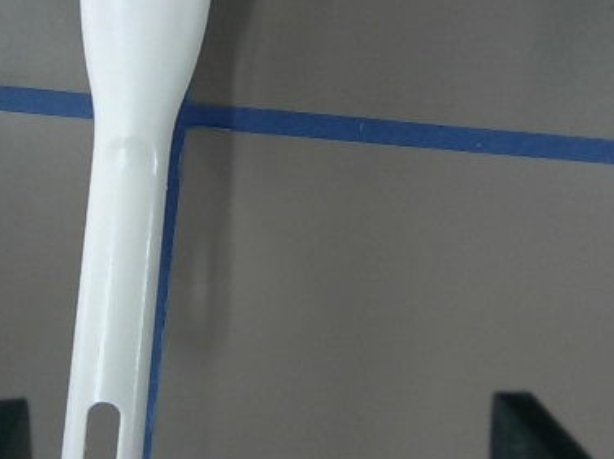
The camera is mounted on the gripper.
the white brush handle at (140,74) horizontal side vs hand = left
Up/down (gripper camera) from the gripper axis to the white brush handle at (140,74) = up
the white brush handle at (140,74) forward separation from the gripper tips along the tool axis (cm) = 6.7
